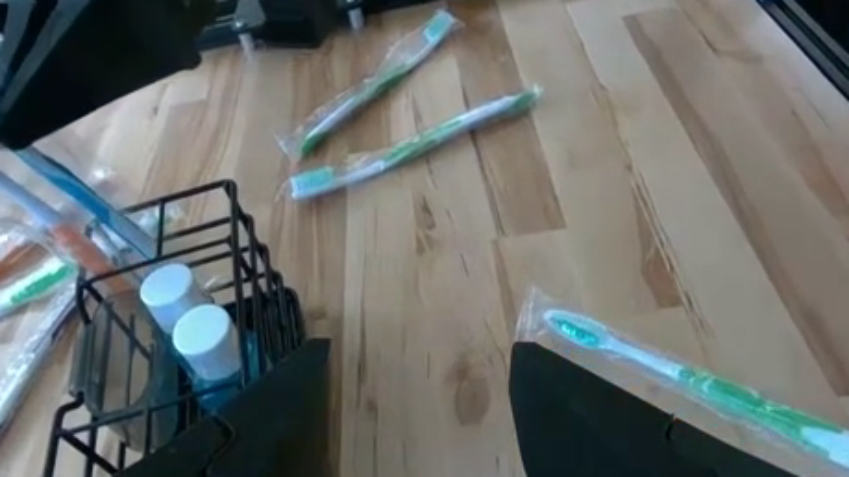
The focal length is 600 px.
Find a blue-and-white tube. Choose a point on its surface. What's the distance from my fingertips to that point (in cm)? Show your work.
Where the fingertips would meet: pixel (422, 378), depth ≈ 11.0 cm
Blue-and-white tube: pixel (193, 341), depth ≈ 21.9 cm
Forward = object depth - fingertip depth = 21.9 - 11.0 = 10.9 cm
Right of the fingertips ≈ -7.3 cm
Down from the fingertips ≈ 0.5 cm
Straight-line distance = √(forward² + right² + down²) = √(10.9² + (-7.3)² + 0.5²) = 13.1 cm
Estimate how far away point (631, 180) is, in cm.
36.0
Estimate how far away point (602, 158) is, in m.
0.378
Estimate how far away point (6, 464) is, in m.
0.325
